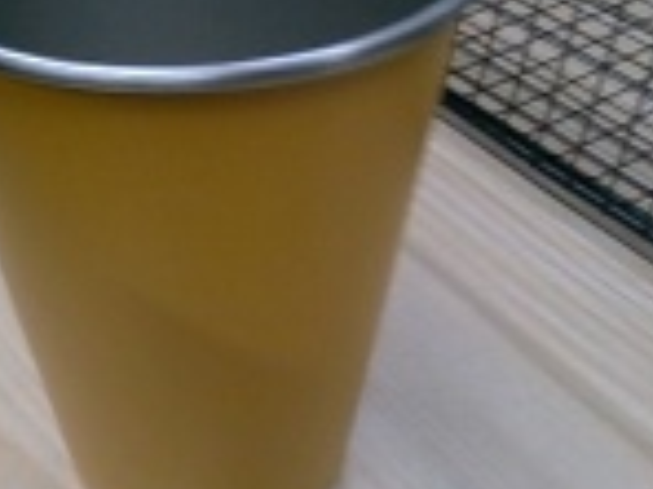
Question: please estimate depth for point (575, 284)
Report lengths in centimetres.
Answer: About 25.2 centimetres from the camera.

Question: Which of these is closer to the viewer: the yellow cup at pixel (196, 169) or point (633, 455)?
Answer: It's the yellow cup at pixel (196, 169).

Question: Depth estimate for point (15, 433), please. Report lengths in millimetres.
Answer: About 203 millimetres.

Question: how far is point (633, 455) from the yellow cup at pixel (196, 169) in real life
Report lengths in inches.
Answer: 5.4 inches

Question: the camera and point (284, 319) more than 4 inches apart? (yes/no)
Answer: Yes.

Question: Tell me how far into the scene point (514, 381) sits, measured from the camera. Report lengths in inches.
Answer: 8.9 inches or so.

